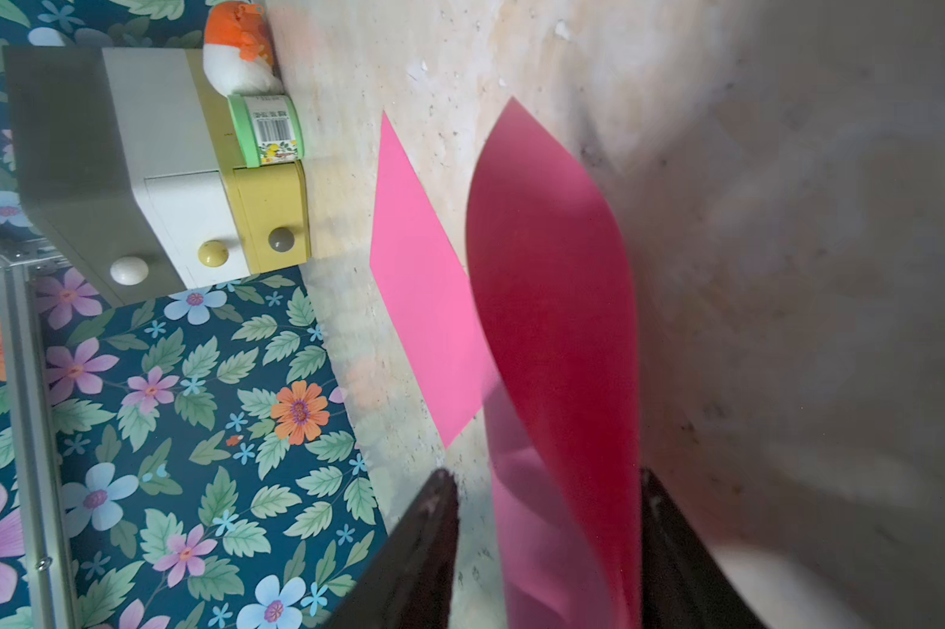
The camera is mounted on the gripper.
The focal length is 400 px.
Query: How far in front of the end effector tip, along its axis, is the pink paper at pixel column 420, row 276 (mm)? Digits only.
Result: 136
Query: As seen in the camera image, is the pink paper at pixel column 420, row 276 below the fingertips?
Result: no
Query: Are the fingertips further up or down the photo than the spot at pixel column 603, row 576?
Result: up
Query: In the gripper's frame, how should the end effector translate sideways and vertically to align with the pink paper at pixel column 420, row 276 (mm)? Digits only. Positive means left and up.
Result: (62, -20)
